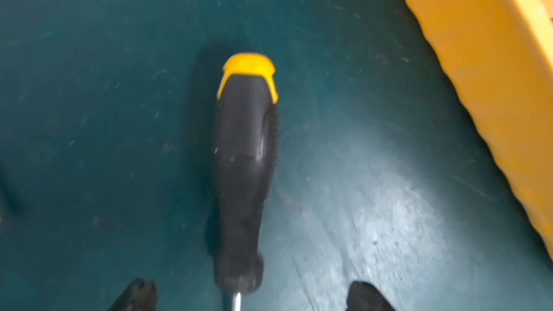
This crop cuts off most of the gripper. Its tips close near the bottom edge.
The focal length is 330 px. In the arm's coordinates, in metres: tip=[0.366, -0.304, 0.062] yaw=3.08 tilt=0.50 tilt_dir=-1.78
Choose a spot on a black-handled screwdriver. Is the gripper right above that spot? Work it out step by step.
Black-handled screwdriver: at (244, 175)
Where the gripper would land: (245, 254)
Gap right in the image ~ 0.000 m
Gap up in the image ~ 0.030 m
Image right, in the arm's axes = (cos(yaw), sin(yaw)) = (cos(3.08), sin(3.08)) = (-0.998, 0.062)
Image up, in the arm's axes = (-sin(yaw), cos(yaw)) = (-0.062, -0.998)
Move = gap right * image right + gap up * image up = 0.000 * (-0.998, 0.062) + 0.030 * (-0.062, -0.998) = (-0.002, -0.030) m
Goal = tip + move = (0.366, -0.304) + (-0.002, -0.030) = (0.364, -0.334) m
Length of the move = sqrt((-0.002)**2 + (-0.030)**2) = 0.030 m
Lined up (within 0.02 m)? 0.030 >= 0.02, so no
